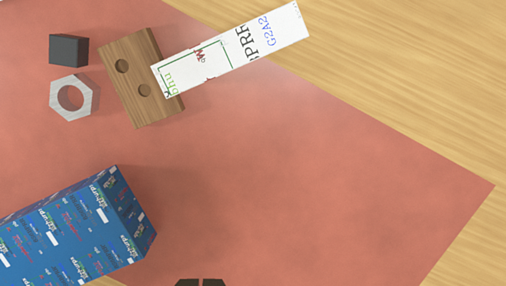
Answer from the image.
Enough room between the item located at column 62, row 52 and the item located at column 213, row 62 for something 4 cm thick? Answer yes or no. Yes
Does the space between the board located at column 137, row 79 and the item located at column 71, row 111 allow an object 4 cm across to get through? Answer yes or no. No
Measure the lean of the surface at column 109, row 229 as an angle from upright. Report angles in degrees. 90
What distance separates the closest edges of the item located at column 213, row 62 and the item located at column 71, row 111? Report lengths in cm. 8
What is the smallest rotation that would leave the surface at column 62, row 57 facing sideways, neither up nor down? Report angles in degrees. 90
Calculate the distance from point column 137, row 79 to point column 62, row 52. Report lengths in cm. 7
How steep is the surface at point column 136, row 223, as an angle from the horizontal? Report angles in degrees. 90
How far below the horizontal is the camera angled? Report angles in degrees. 74
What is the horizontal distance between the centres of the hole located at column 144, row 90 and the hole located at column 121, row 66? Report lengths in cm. 3
